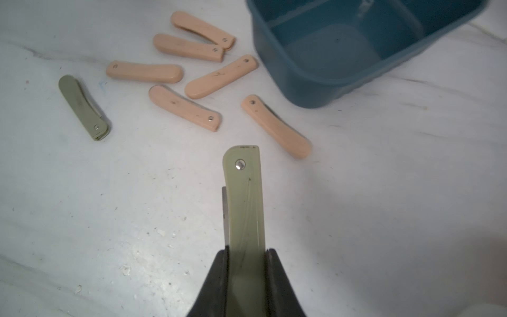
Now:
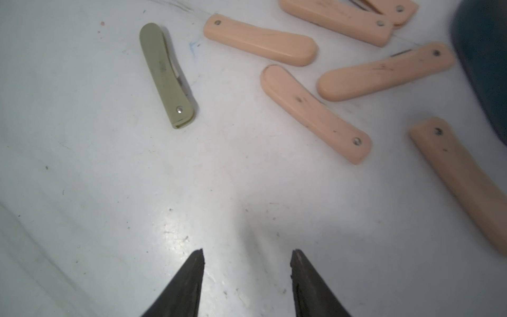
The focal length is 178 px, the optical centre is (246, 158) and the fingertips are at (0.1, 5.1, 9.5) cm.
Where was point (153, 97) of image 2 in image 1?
[77, 124]
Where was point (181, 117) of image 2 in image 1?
[98, 132]
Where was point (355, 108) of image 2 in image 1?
[211, 99]
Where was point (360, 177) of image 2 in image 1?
[220, 138]
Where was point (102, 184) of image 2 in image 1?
[44, 193]
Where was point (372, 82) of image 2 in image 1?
[215, 83]
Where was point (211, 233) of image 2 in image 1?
[133, 200]
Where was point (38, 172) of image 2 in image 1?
out of view
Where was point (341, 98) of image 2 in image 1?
[200, 96]
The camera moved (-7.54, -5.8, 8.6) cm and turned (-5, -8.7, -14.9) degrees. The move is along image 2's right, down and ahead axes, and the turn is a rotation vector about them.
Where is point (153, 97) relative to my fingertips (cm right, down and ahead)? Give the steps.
In image 1: (77, 124)
Lens distortion: small, but non-square pixels can throw off triangulation
Depth by eye ≈ 16.2 cm
Right of the camera ≈ -8.5 cm
Down from the camera ≈ -5.2 cm
Offset = (right, down, depth) - fingertips = (-8.5, -5.2, 16.2) - (0.1, 5.1, 9.5) = (-8.6, -10.3, 6.7) cm
Between the fingers? no
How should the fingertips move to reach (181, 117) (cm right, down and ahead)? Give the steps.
In image 1: (98, 132)
Lens distortion: small
With the camera's turn undone = (98, 132) rotated by (5, 8.7, 14.9) degrees = (148, 88)
Parallax in x = 148 - 181 = -33 px
Pixels from centre = 148 - 246 = -98 px
Depth = (focal length · move right - pixels from centre · move ahead) / parallax = (178 · (-7.54) - (-98) · 8.6) / (-33) = (-1342.12 - (-842.8)) / (-33) = -499.32 / (-33) = 15.1 cm
Right of the camera ≈ -5.6 cm
Down from the camera ≈ -3.2 cm
Offset = (right, down, depth) - fingertips = (-5.6, -3.2, 15.1) - (0.1, 5.1, 9.5) = (-5.7, -8.3, 5.6) cm
Between the fingers? no
